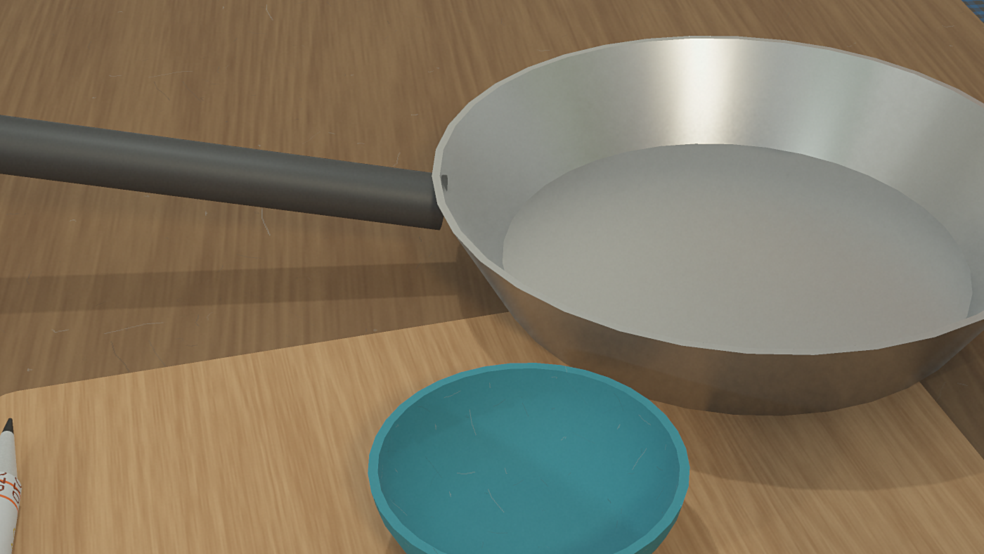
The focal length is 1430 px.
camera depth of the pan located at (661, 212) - 60.4 cm
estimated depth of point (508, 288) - 49.9 cm
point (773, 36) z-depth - 76.2 cm
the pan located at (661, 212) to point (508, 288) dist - 12.8 cm
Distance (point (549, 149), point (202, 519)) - 24.5 cm
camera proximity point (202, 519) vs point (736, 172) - point (202, 519)
